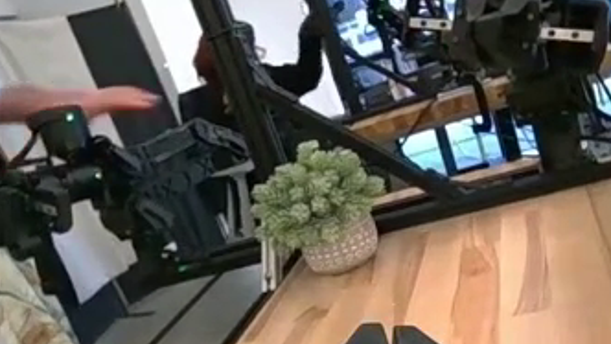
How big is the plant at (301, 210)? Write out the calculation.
Real span ≈ 13.5 cm
Endpoints: (271, 240), (357, 157)
Span in the image = √((357 - 271)² + (240 - 157)²) = 120 px
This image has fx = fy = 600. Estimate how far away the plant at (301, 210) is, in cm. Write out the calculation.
Depth = focal length × real span / span in the image = 600 × 13.5 / 120 = 67.5 cm
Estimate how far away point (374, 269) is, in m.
0.689
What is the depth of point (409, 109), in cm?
178.8
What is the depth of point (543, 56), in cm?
54.4
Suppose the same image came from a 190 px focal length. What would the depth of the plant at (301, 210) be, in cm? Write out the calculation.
Depth = focal length × real span / span in the image = 190 × 13.5 / 120 = 21.4 cm
